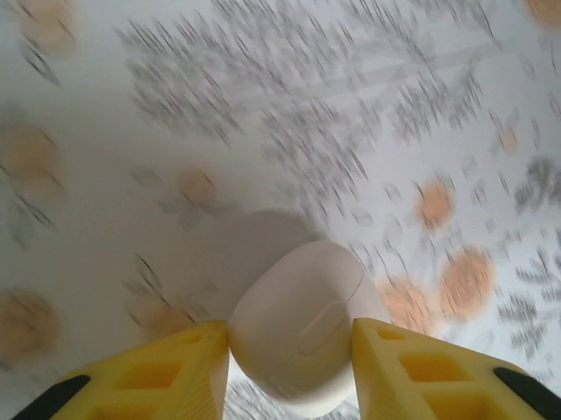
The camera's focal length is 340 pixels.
**Question:** Roughly how much farther back than pixel (309, 270) is pixel (424, 64), in millimetres? No need to be exact. Just the number.
**Answer:** 32

**Question:** depth from camera for pixel (431, 136)
(in millimetres) No need to be exact. Just the number.
**Answer:** 130

**Question:** How far back from the lens is pixel (431, 358), in millimetres? No need to be exact. Just the number.
**Answer:** 68

**Question:** Let me know the depth of pixel (333, 335). (in millimetres) No need to be exact. Just the number.
**Answer:** 90

**Question:** What depth would a depth sensor at the camera report for pixel (547, 336), in millimetres? No need to be exact. Just the number.
**Answer:** 161

**Question:** Tell me if pixel (145, 150) is beyond 50 millimetres from the camera.
**Answer:** yes

**Question:** From pixel (309, 270), how far is pixel (547, 336), in millimetres? No need to be exact. Just the number.
**Answer:** 142

